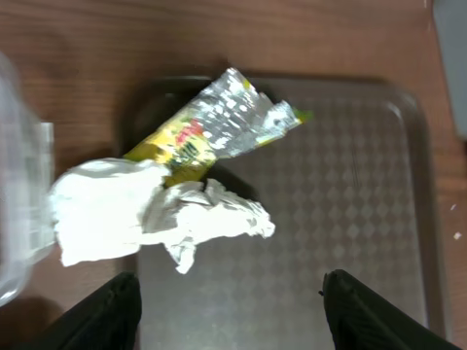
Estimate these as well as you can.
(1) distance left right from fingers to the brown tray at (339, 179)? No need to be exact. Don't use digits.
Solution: Right eleven centimetres.
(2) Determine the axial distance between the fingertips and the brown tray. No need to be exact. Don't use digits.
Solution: Twenty centimetres.
